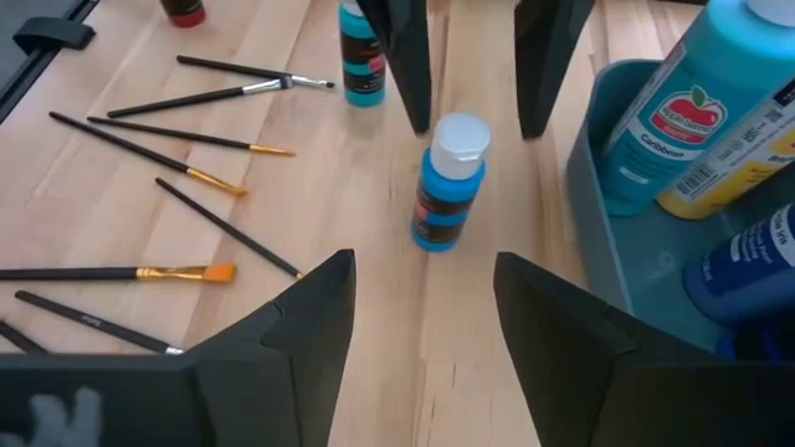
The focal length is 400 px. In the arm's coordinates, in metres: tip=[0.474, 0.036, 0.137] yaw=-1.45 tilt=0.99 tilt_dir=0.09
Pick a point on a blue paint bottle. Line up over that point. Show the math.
Blue paint bottle: pixel (449, 186)
Where the gripper would land: (402, 406)
Gap right in the image: about 0.019 m
Gap up in the image: about 0.087 m
Image right, in the arm's axes = (cos(yaw), sin(yaw)) = (cos(-1.45), sin(-1.45)) = (0.121, -0.993)
Image up, in the arm's axes = (-sin(yaw), cos(yaw)) = (0.993, 0.121)
Move = gap right * image right + gap up * image up = 0.019 * (0.121, -0.993) + 0.087 * (0.993, 0.121) = (0.089, -0.008) m
Goal = tip + move = (0.474, 0.036) + (0.089, -0.008) = (0.563, 0.028) m
Length of the move = sqrt(0.089^2 + (-0.008)^2) = 0.089 m
Lined up already (within 0.02 m)? 0.089 >= 0.02, so no
